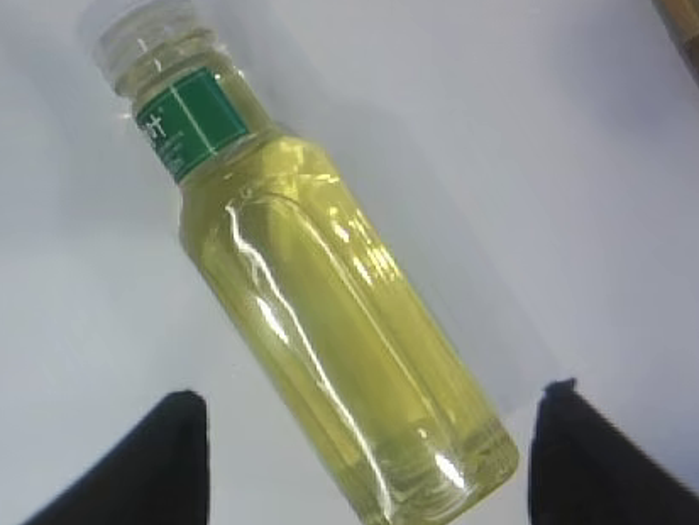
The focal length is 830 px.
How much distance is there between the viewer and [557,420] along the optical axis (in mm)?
108

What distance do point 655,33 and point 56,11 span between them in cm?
23.9

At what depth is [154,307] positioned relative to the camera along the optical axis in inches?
13.07

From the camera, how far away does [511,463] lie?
285 millimetres

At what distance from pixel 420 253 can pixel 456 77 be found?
7.2 centimetres

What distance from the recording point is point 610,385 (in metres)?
0.340

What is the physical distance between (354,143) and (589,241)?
103 millimetres

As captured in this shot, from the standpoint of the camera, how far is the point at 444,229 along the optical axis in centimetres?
33.5

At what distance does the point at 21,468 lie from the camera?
33.3cm

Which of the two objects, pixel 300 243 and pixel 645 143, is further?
pixel 645 143

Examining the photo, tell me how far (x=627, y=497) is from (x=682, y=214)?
274mm

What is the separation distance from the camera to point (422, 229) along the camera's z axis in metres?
0.335

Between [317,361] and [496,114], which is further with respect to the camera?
[496,114]

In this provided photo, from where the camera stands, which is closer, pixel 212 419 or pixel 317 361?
pixel 317 361

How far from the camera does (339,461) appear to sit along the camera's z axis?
28.0 centimetres

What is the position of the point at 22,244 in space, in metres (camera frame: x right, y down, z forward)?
(-0.128, -0.007, 0.329)

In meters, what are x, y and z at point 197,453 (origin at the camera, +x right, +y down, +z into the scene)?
(-0.020, 0.025, 0.113)

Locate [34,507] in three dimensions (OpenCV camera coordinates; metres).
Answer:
(-0.123, 0.096, 0.333)

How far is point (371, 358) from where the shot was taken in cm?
27.4

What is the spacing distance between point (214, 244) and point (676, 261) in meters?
0.188

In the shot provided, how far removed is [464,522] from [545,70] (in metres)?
0.185
